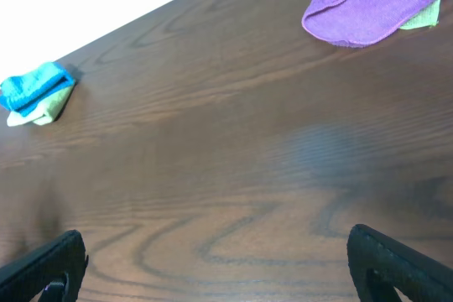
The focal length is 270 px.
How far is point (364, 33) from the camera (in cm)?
35.4
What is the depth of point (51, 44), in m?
0.752
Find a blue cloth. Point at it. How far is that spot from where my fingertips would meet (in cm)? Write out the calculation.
Where the fingertips would meet: pixel (209, 249), depth ≈ 9.5 cm
Blue cloth: pixel (26, 88), depth ≈ 61.9 cm
Forward = object depth - fingertip depth = 61.9 - 9.5 = 52.4 cm
Right of the fingertips ≈ -42.1 cm
Down from the fingertips ≈ -17.6 cm
Distance = √(forward² + right² + down²) = √(52.4² + (-42.1)² + (-17.6)²) = 69.5 cm
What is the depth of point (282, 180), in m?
0.322
